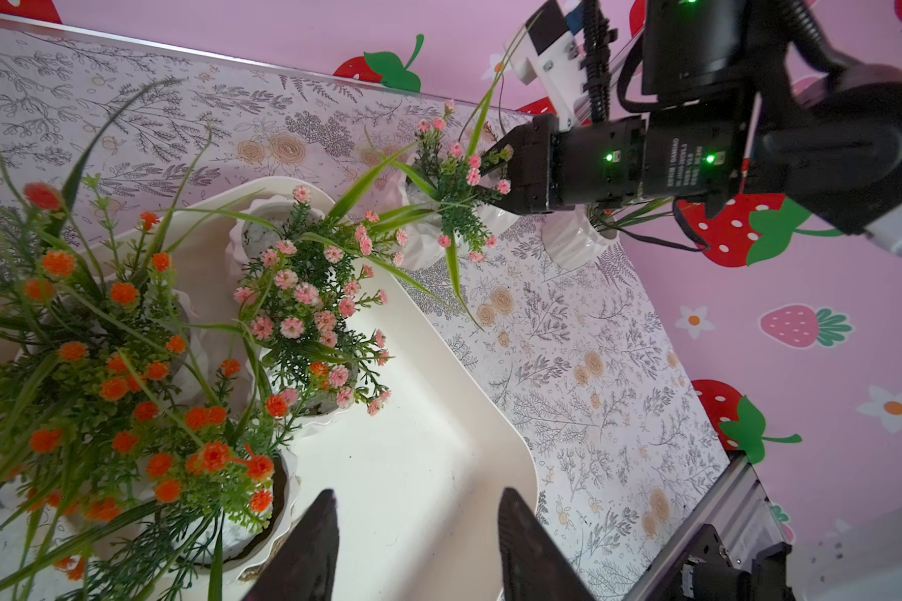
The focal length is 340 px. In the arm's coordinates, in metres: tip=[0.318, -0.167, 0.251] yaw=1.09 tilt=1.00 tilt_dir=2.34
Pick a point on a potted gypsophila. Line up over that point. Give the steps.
Potted gypsophila: at (80, 428)
Going straight down, the gripper lands at: (300, 491)
Offset right in the picture ≈ -0.111 m
Offset up in the picture ≈ 0.024 m
Picture right, in the arm's axes = (cos(yaw), sin(yaw)) = (cos(1.09), sin(1.09)) = (0.462, 0.887)
Picture up, in the arm's axes = (-sin(yaw), cos(yaw)) = (-0.887, 0.462)
Move = offset right × picture right + offset up × picture up = -0.111 × (0.462, 0.887) + 0.024 × (-0.887, 0.462) = (-0.073, -0.087) m
Target = tip + move = (0.318, -0.167) + (-0.073, -0.087) = (0.245, -0.254) m
Distance to move = √((-0.073)² + (-0.087)²) = 0.114 m
Lined up to begin with (within 0.02 m)? 0.114 ≥ 0.02, so no
